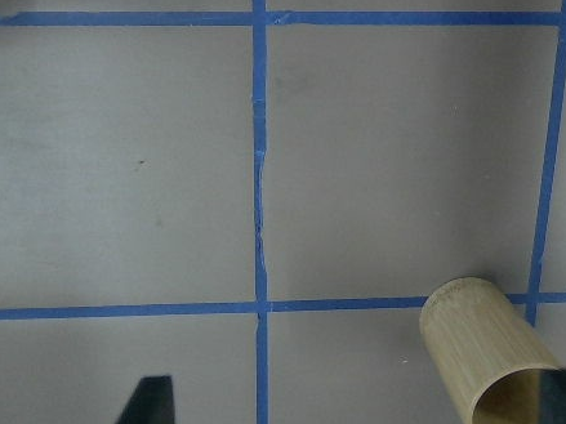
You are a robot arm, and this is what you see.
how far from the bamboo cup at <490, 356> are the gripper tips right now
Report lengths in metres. around 0.290 metres
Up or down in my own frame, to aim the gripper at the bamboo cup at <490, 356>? down
